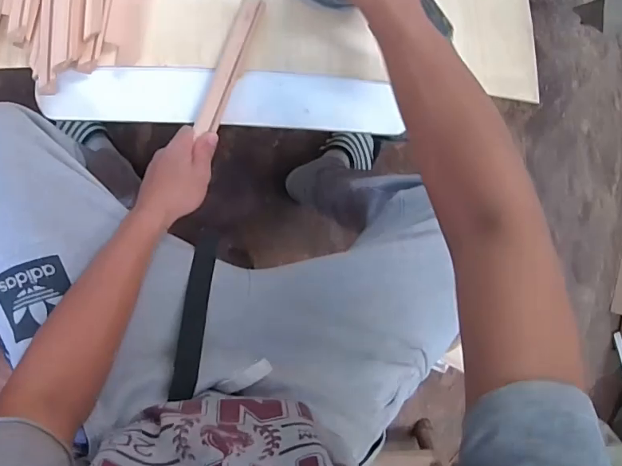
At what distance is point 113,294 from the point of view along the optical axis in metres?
0.416

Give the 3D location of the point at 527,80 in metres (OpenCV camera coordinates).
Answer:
(0.374, -0.236, 0.730)

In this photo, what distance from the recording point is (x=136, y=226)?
18.10 inches

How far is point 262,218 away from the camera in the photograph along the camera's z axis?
1.034 meters

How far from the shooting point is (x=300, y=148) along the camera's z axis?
1.073 m

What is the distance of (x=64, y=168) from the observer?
1.522ft

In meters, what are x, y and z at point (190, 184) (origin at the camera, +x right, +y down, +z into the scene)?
(-0.128, -0.052, 0.508)

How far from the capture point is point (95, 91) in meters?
0.526

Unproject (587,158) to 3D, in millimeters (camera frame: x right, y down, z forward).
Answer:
(932, -215, 1416)

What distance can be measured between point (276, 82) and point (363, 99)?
12.6cm

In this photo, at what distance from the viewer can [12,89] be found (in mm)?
885

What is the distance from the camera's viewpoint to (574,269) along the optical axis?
1.482 metres

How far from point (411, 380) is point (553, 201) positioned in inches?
42.44

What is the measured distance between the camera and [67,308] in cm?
38.8

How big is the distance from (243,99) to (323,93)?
0.114m
